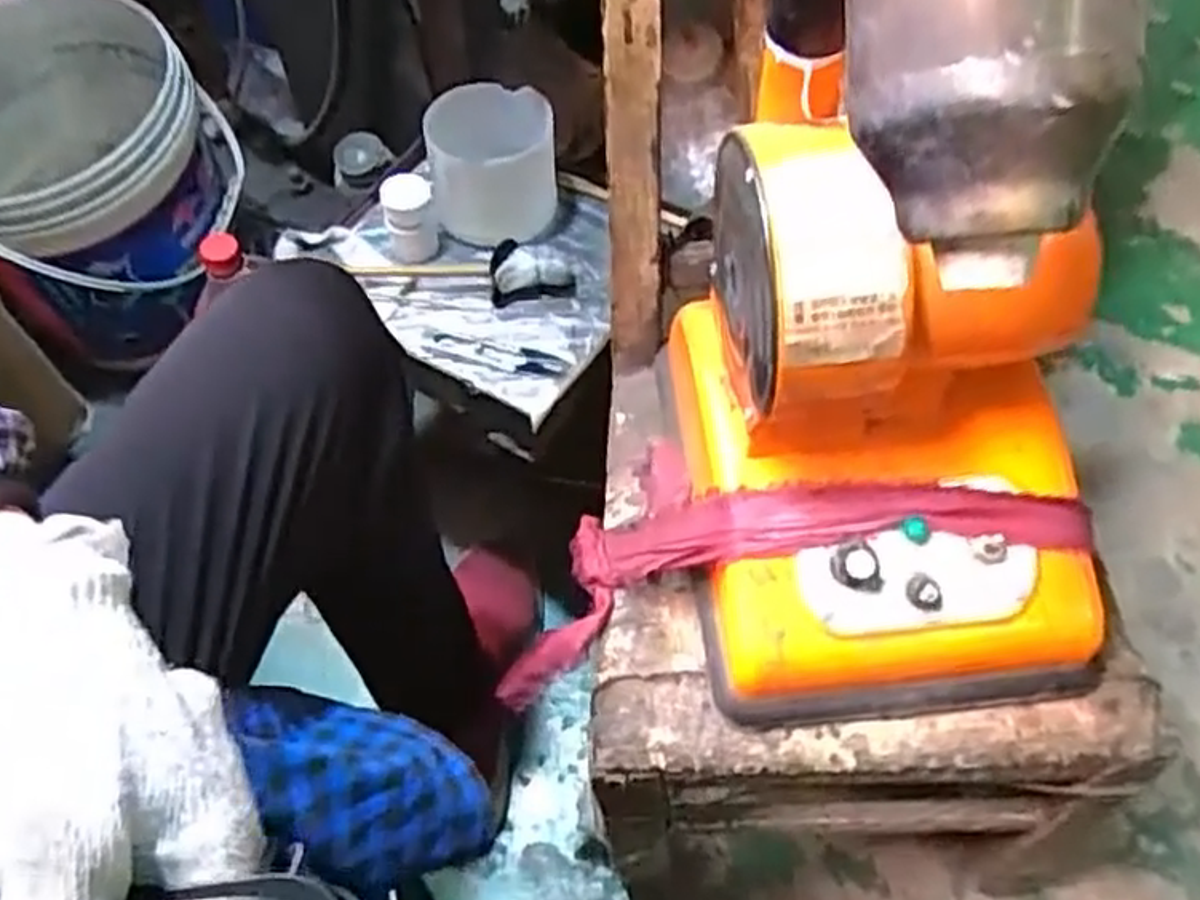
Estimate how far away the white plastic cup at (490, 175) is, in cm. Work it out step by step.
Endpoints: (490, 82), (490, 248)
True span ≈ 11.6 cm
Span in pixels = 248 - 82 = 166 px
Focal length ≈ 1030 px
Distance = focal length · true span / span in pixels = 1030 · 11.6 / 166 = 72.0 cm
